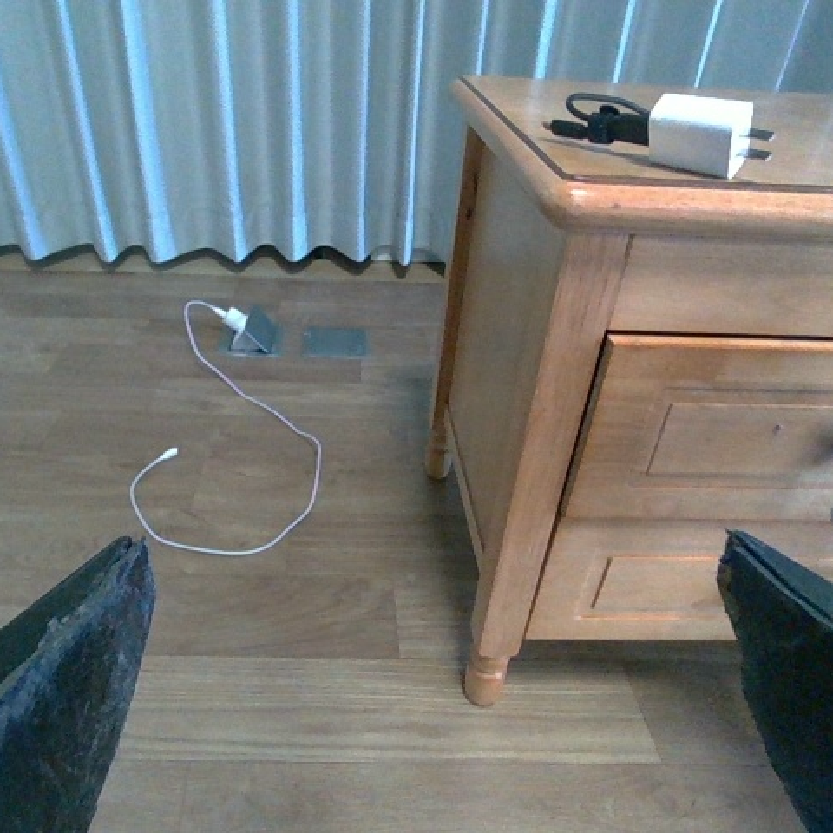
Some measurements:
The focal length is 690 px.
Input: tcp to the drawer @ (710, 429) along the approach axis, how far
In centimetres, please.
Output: Approximately 33.2 cm.
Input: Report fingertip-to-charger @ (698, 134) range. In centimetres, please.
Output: Approximately 36.4 cm.
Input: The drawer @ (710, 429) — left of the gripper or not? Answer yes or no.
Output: No.
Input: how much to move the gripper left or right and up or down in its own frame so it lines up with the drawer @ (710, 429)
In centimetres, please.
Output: Right by 23.6 cm and down by 17.0 cm.
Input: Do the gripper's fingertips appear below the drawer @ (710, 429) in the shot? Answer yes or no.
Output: Yes.
